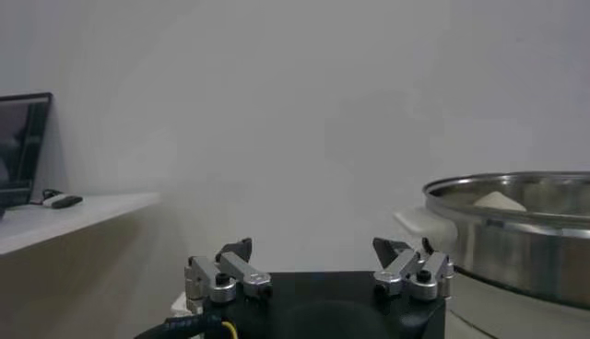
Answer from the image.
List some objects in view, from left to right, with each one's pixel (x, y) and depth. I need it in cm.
black monitor: [23, 118], 66.5 cm
white electric cooker: [477, 309], 29.5 cm
white food piece: [494, 199], 41.9 cm
silver metal pot: [543, 251], 24.1 cm

